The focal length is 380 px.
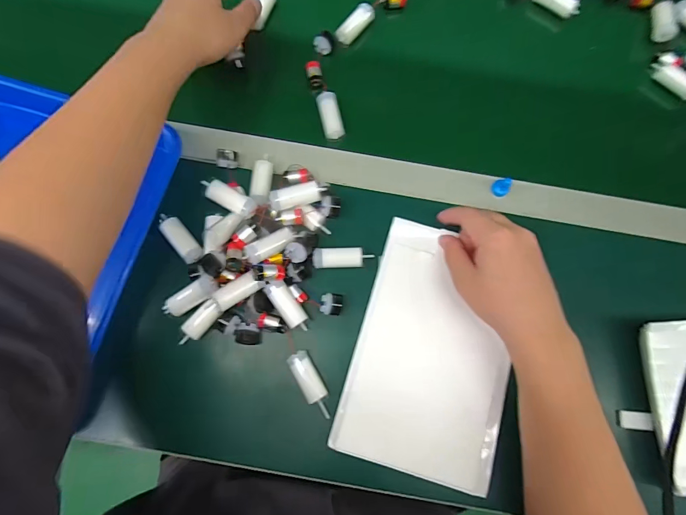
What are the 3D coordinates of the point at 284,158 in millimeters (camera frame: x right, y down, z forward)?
(-64, -108, 416)

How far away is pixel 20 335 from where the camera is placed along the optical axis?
0.211 metres

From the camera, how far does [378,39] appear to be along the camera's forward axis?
564mm

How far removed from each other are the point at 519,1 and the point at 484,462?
0.560 m

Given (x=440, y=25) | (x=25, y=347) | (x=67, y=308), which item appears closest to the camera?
(x=25, y=347)

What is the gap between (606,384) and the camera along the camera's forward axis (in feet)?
1.327

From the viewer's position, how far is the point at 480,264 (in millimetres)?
335

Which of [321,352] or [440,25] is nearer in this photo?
[321,352]

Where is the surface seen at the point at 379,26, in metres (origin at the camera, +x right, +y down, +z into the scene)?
(0.053, -0.336, 0.556)

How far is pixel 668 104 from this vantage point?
48.2 cm

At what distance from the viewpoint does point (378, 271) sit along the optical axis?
0.397 meters

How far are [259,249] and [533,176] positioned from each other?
1.715ft

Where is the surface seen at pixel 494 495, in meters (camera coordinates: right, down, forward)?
(0.139, 0.218, 0.350)

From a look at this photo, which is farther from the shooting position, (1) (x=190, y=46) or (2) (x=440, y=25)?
(2) (x=440, y=25)

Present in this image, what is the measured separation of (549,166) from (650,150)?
0.444 feet

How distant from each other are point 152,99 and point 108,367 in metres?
0.246

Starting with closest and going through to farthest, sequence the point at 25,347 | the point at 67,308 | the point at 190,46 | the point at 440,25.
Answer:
1. the point at 25,347
2. the point at 67,308
3. the point at 190,46
4. the point at 440,25

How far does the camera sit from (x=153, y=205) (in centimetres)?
38.0

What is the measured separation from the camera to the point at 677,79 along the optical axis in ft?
1.496

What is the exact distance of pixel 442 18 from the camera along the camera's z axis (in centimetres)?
53.9

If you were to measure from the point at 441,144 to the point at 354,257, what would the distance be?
1.205ft

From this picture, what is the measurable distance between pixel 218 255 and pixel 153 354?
0.123m

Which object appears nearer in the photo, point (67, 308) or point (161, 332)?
point (67, 308)
